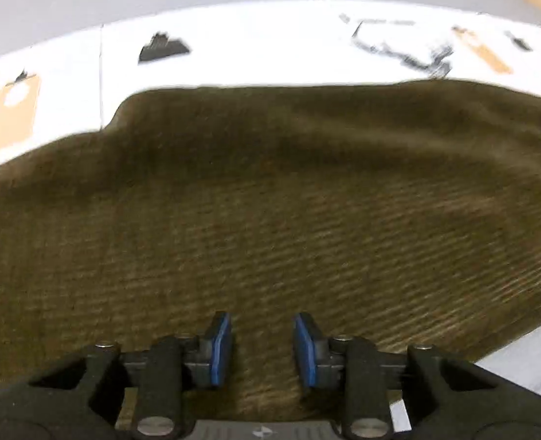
Query: Tell me which of point (263, 432) and the white printed cover at (275, 37) sits nearer to the lens. Answer in JSON.
Result: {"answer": "point (263, 432)"}
Query: How far does point (463, 332) lie from the point of view of this shot in cm? Round it. Answer in JSON.
Result: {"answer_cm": 17}
Query: Quick one: depth of point (181, 164) in cm? Round it. Answer in JSON.
Result: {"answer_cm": 22}
Query: the camera and point (512, 47) more than 100 centimeters apart? Answer in JSON.
Result: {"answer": false}
Query: Is point (455, 14) less than 20 centimeters away from where the picture was taken? Answer in JSON.
Result: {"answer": false}
Query: Point (8, 127) and point (172, 393): which is further from the camera? Answer in JSON.
Result: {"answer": "point (8, 127)"}
Query: How far is point (512, 47) away from the white printed cover at (275, 37) in cm? Round it. Answer in JSON.
Result: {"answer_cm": 44}
Query: So how far is point (263, 432) from point (463, 332) in cm? Round it. Answer in JSON.
Result: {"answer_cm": 15}
